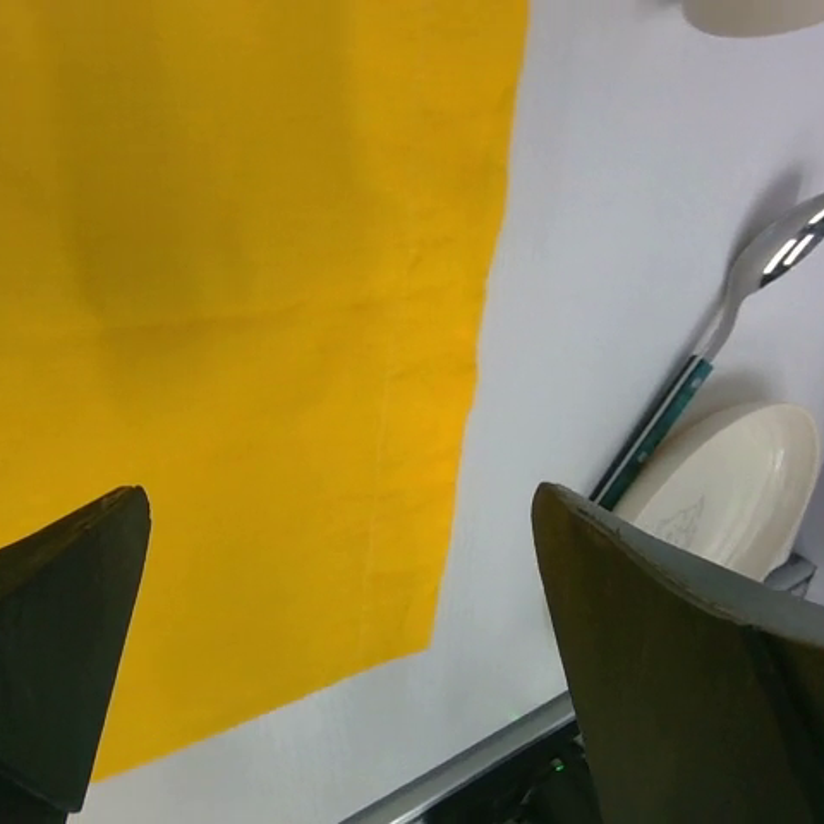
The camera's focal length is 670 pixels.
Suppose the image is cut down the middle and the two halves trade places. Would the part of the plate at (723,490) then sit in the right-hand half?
no
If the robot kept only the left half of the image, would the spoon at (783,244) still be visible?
no
